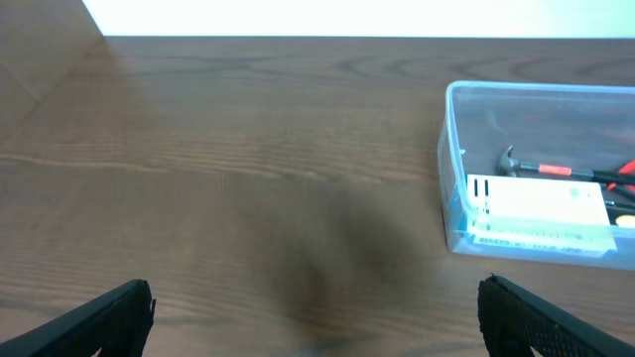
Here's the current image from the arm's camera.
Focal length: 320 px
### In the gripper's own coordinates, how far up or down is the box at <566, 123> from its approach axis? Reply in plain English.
The TCP, moving up or down in gripper coordinates to center on the box at <566, 123>, needs to go 0.041 metres down.

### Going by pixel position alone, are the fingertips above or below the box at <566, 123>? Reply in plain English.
In the image, the fingertips are below the box at <566, 123>.

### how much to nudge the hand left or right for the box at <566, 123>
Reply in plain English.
Laterally, the box at <566, 123> lies away from the gripper tips by 0.309 metres to the right.

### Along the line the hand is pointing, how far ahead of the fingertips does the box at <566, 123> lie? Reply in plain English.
The axial distance from the jaws to the box at <566, 123> is 0.320 metres.

